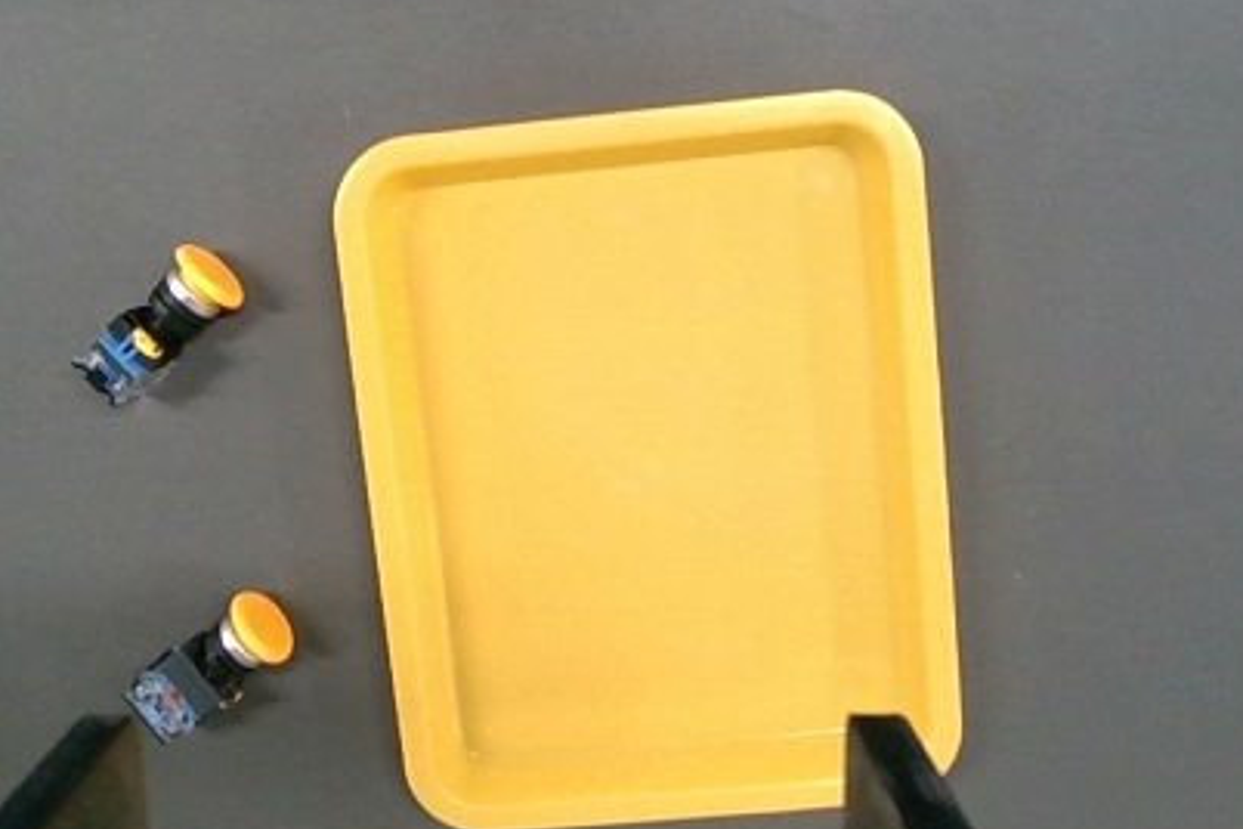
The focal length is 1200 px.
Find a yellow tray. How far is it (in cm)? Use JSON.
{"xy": [650, 459], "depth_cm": 57.7}
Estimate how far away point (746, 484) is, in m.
0.576
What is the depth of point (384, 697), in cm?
59.8
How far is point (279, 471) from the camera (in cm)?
59.0
